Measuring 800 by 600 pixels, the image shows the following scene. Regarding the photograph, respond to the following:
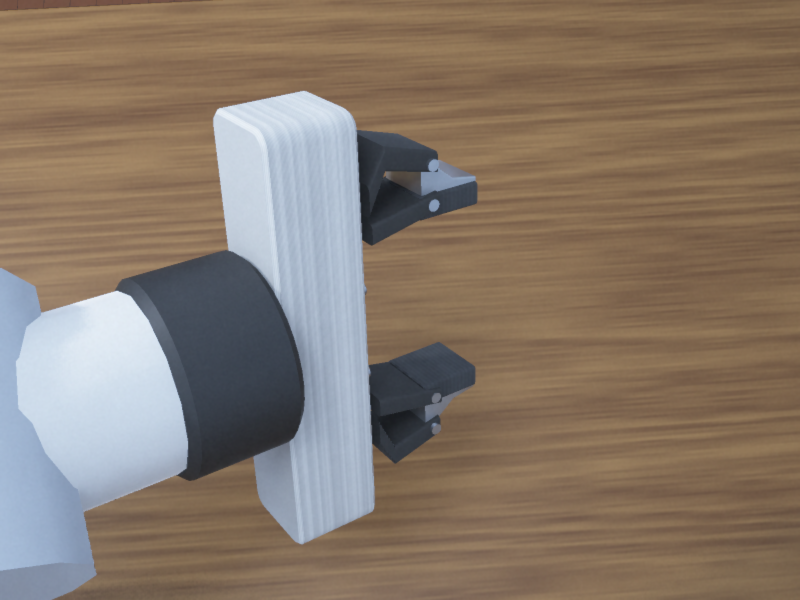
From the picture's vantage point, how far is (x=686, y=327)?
0.56 m

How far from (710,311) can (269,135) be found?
1.157 ft

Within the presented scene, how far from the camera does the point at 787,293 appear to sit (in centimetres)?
57.3

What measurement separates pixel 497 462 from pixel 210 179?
0.782 ft

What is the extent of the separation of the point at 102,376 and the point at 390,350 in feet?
0.91

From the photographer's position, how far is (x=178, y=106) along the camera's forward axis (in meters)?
0.61

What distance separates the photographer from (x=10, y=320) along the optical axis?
11.33 inches

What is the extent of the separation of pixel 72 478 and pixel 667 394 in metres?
0.36

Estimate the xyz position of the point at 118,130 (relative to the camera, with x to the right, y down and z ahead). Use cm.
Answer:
(-17.2, -10.4, 60.0)

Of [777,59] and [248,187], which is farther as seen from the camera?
[777,59]

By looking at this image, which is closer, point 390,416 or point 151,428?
point 151,428

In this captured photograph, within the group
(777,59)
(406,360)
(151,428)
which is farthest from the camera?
(777,59)

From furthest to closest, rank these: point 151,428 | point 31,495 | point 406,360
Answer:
point 406,360 → point 151,428 → point 31,495

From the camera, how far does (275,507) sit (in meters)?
0.38

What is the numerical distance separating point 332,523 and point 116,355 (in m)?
0.12

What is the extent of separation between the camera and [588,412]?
1.786 feet

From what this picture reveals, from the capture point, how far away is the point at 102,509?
0.52 meters

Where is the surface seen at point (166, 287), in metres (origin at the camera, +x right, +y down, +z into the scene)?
(-0.074, -0.004, 0.310)

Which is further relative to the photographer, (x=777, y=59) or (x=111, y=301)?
(x=777, y=59)

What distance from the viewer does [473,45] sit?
2.063 ft

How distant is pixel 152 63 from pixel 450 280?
23.5 cm

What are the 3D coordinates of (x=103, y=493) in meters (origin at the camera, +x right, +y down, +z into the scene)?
(-0.090, 0.059, 0.299)

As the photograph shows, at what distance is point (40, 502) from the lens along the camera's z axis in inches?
10.54
